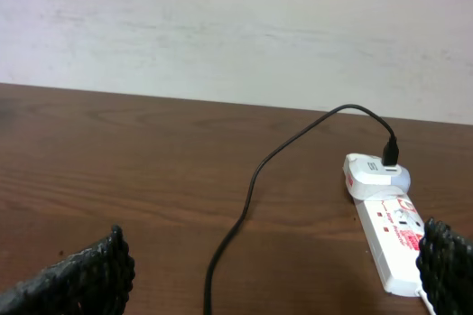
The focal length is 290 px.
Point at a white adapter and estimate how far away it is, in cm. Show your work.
Position in the image: (376, 183)
Endpoints: (369, 156), (420, 296)
Size in pixels = sqrt((420 - 369)^2 + (296 - 156)^2) = 149 px
Actual size: about 15.3 cm
Distance = focal length * actual size / size in pixels = 290 * 15.3 / 149 = 29.8 cm
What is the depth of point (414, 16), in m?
0.520
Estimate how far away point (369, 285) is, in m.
0.268
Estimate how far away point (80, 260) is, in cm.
7.3
